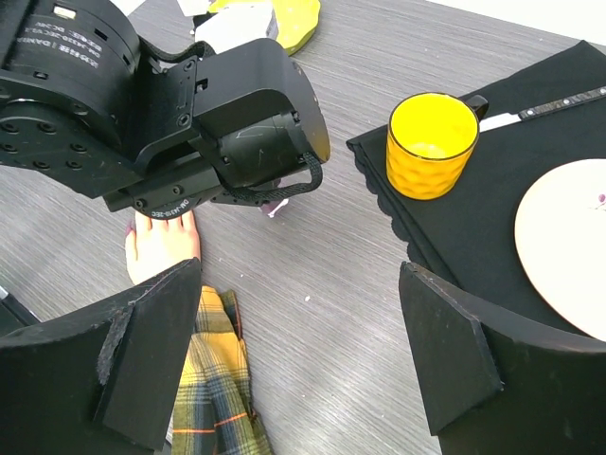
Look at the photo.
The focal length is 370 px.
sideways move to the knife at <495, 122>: 24.0 cm to the right
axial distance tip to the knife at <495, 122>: 31.3 cm
